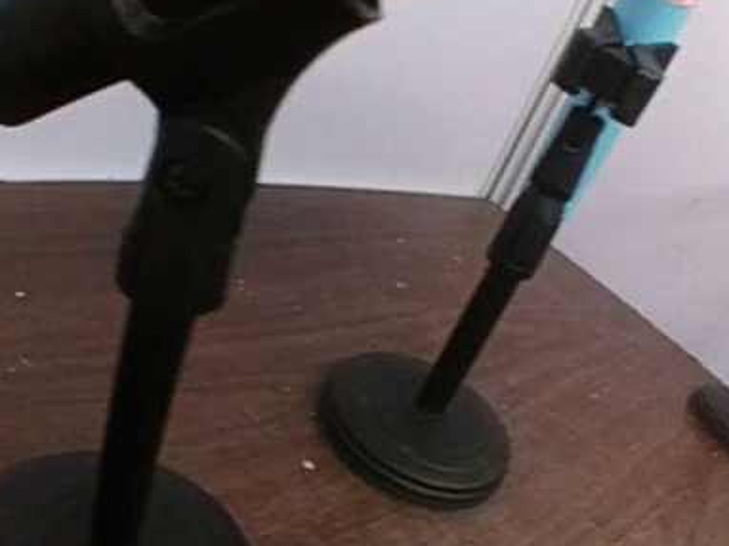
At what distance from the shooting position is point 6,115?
4.64 inches

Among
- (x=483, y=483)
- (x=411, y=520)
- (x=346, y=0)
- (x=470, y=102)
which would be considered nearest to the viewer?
(x=346, y=0)

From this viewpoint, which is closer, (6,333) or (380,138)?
(6,333)

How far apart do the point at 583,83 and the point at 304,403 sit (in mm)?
207

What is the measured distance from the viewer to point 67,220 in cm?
39.3

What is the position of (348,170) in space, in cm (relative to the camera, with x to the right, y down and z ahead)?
(-1.7, -10.8, 67.3)

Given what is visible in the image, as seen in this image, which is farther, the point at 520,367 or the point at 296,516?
the point at 520,367

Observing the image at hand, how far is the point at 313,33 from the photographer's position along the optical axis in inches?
4.06

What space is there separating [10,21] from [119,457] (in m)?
0.11

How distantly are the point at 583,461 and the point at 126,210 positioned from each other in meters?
0.35

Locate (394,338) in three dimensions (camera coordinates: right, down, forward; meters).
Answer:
(0.020, 0.043, 0.422)

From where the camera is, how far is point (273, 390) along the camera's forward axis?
330 mm

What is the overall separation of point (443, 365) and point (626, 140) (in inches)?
21.92

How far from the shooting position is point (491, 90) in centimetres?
75.2

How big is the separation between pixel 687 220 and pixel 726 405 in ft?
0.86

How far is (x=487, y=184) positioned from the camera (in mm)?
855

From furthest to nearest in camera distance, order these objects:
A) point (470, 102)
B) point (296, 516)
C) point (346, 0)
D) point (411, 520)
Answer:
point (470, 102) > point (411, 520) > point (296, 516) > point (346, 0)

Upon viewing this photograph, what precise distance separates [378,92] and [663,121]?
35.2cm

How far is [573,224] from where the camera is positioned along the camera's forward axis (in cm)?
80.5

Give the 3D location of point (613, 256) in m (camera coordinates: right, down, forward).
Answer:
(0.311, -0.024, 0.765)

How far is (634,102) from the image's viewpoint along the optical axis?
9.05 inches

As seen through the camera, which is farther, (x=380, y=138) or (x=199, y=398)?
(x=380, y=138)

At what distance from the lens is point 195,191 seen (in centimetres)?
12.1
